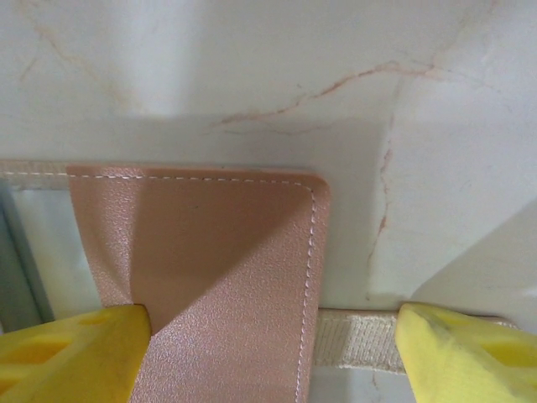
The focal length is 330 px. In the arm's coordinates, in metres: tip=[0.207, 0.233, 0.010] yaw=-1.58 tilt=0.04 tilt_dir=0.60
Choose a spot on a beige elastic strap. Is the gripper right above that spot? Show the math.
Beige elastic strap: at (361, 340)
Spot straight below the gripper: (271, 319)
Gap right in the image ≈ 0.026 m
Gap up in the image ≈ -0.007 m
Image right, in the arm's axes = (cos(yaw), sin(yaw)) = (cos(-1.58), sin(-1.58)) = (-0.009, -1.000)
Image up, in the arm's axes = (-sin(yaw), cos(yaw)) = (1.000, -0.009)
Move = gap right × image right + gap up × image up = 0.026 × (-0.009, -1.000) + (-0.007) × (1.000, -0.009) = (-0.007, -0.026) m
Goal = tip + move = (0.207, 0.233) + (-0.007, -0.026) = (0.200, 0.207) m
Distance to move = √((-0.007)² + (-0.026)²) = 0.027 m
Lined up (within 0.02 m)? 0.027 ≥ 0.02, so no
